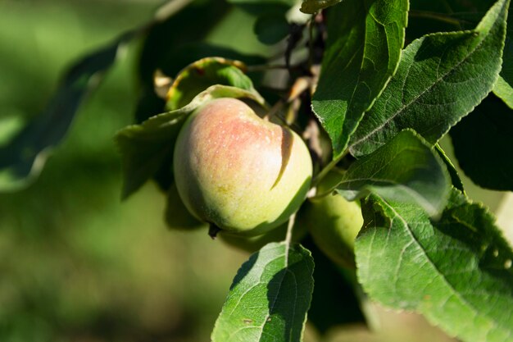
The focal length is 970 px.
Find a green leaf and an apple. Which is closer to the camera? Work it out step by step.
Green leaf: pixel (161, 138), depth ~ 45.5 cm
Apple: pixel (240, 168), depth ~ 41.1 cm
Comparison: 41.1 < 45.5
Closer: apple
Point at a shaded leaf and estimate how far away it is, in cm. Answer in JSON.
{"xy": [400, 174], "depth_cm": 35.8}
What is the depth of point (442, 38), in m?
0.386
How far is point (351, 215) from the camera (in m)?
0.446
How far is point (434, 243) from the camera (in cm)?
37.9
